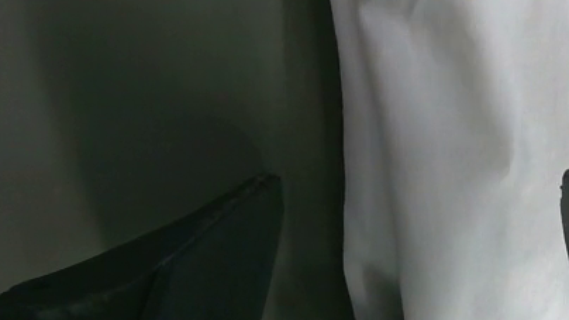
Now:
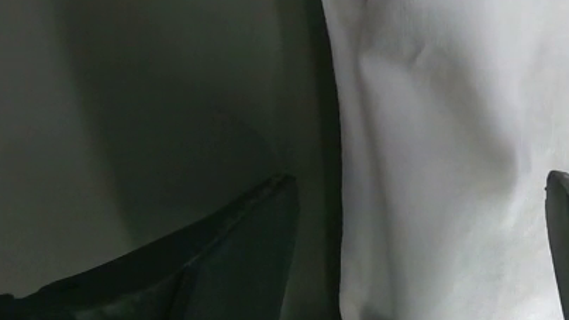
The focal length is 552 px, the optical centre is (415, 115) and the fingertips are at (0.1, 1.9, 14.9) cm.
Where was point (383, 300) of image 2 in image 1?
[387, 258]
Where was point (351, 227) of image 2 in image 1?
[352, 183]
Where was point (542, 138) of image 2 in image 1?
[540, 94]
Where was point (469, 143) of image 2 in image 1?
[467, 94]
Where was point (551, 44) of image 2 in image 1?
[545, 0]
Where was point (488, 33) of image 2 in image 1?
out of view
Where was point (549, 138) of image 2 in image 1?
[546, 92]
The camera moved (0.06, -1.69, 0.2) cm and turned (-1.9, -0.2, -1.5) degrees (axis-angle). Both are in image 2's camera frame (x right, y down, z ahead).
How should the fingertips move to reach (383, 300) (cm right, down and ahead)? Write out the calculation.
Match in image 1: (387, 258)
Lens distortion: small
With the camera's turn undone = (387, 258) rotated by (1.9, 0.2, 1.5) degrees = (386, 238)
Parallax in y = 238 - 300 = -62 px
Pixels from centre = 238 - 115 = 123 px
Depth = (focal length * move down - pixels from centre * move ahead) / parallax = (552 * (-1.69) - 123 * 0.2) / (-62) = (-932.88 - 24.6) / (-62) = -957.48 / (-62) = 15.4 cm
Right of the camera = (x - centre x) * depth / focal length = (383 - 415) * 15.4 / 552 = -0.9 cm
Down from the camera = (y - centre y) * depth / focal length = (300 - 115) * 15.4 / 552 = 5.2 cm
Offset = (right, down, depth) - fingertips = (-0.9, 5.2, 15.4) - (0.1, 1.9, 14.9) = (-1.0, 3.3, 0.5) cm
Would closing now pinch that exact spot? no
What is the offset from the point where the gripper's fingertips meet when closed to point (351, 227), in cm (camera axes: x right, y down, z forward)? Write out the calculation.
Match in image 1: (352, 183)
Lens distortion: small
With the camera's turn undone = (352, 183) rotated by (1.9, 0.2, 1.5) degrees = (353, 163)
Parallax in y = 163 - 227 = -64 px
Pixels from centre = 163 - 115 = 48 px
Depth = (focal length * move down - pixels from centre * move ahead) / parallax = (552 * (-1.69) - 48 * 0.2) / (-64) = (-932.88 - 9.6) / (-64) = -942.48 / (-64) = 14.7 cm
Right of the camera = (x - centre x) * depth / focal length = (351 - 415) * 14.7 / 552 = -1.7 cm
Down from the camera = (y - centre y) * depth / focal length = (227 - 115) * 14.7 / 552 = 3.0 cm
Offset = (right, down, depth) - fingertips = (-1.7, 3.0, 14.7) - (0.1, 1.9, 14.9) = (-1.8, 1.1, -0.2) cm
Would closing now pinch that exact spot? yes
